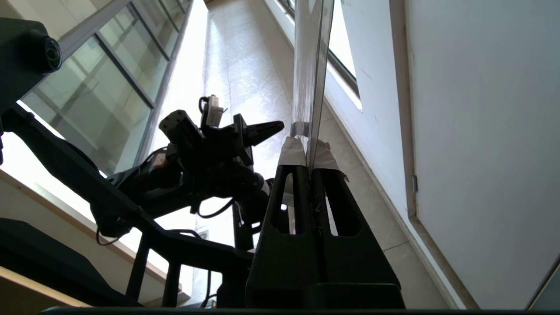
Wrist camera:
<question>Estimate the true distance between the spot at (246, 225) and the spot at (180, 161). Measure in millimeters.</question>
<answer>211 millimeters.</answer>
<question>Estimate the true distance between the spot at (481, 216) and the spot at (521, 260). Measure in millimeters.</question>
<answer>120 millimeters.</answer>
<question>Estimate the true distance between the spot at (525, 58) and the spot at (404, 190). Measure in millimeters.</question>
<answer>795 millimeters.</answer>
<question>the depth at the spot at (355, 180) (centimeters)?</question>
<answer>180.9 centimeters.</answer>
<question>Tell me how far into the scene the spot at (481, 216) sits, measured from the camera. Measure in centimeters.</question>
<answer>68.2 centimeters.</answer>
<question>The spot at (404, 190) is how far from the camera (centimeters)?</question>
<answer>113.8 centimeters.</answer>
